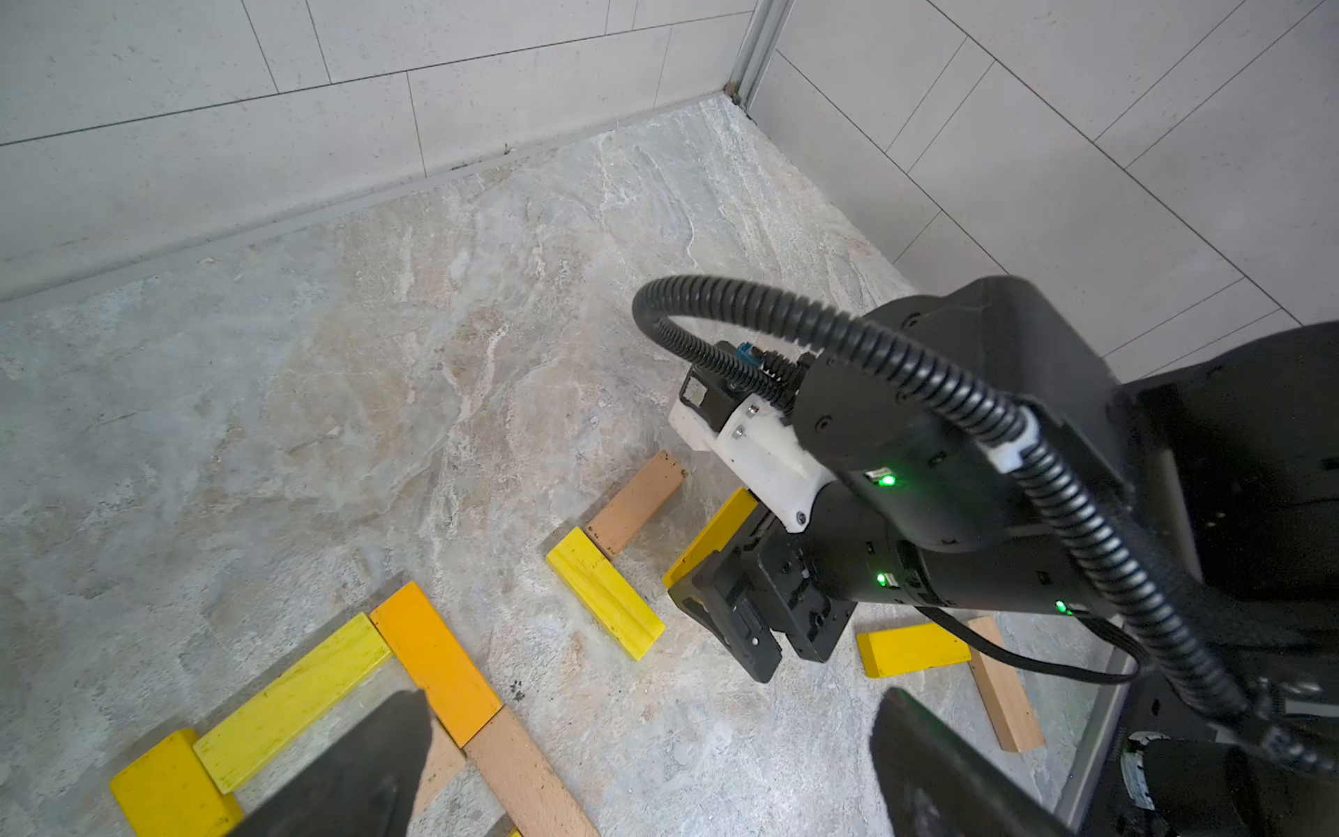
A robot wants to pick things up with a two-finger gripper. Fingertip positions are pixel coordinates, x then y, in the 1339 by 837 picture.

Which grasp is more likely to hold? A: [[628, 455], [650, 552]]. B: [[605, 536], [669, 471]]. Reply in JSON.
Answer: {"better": "A", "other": "too_narrow"}

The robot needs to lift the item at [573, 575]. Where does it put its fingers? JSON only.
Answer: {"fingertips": [[598, 492], [646, 546]]}

